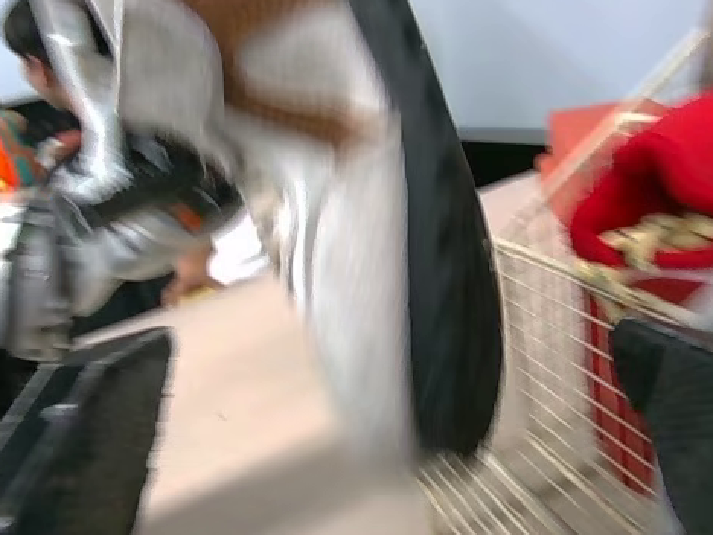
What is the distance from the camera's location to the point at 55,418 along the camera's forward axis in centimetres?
6.6

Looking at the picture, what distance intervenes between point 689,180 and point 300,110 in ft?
0.38

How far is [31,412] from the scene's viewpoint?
0.219ft

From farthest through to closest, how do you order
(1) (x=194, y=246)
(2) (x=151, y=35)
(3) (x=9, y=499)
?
(1) (x=194, y=246) > (2) (x=151, y=35) > (3) (x=9, y=499)

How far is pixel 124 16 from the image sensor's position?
117 mm

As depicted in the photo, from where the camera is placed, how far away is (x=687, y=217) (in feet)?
0.60

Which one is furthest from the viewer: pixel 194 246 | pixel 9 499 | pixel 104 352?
pixel 194 246

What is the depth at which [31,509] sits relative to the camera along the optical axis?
5.8cm

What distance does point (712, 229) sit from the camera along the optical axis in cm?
17.0

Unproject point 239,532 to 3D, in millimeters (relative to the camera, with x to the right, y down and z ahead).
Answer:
(-65, 148, 326)

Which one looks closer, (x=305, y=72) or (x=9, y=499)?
(x=9, y=499)

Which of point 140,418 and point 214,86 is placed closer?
point 140,418

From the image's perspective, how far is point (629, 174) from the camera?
0.19m

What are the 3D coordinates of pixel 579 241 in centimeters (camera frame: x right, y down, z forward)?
(7.8, -0.9, 21.0)

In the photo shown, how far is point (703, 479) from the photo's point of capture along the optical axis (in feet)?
0.26

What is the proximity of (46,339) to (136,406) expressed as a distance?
225 mm

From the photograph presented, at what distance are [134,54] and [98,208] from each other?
0.288 ft

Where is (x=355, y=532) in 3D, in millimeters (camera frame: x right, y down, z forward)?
(-1, 140, 310)

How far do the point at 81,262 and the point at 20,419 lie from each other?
23.1 cm

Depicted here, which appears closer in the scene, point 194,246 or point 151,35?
point 151,35

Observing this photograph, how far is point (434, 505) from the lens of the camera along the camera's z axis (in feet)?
1.02

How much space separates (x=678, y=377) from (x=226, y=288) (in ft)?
2.11

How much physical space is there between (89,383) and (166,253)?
192mm
